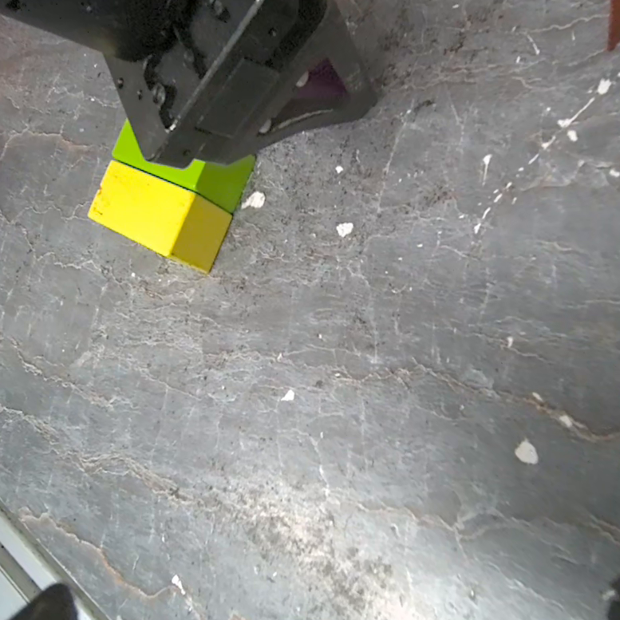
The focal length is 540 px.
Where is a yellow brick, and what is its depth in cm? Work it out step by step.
Location: (144, 207)
Opposite edges: (99, 190), (221, 242)
Size in pixels = sqrt((221 - 99)**2 + (242 - 190)**2) = 133 px
True size ~ 6.4 cm
Depth = focal length * true size / size in pixels = 540 * 6.4 / 133 = 26.0 cm
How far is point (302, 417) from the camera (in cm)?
22.6
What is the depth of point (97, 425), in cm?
27.1
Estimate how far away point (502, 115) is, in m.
0.218
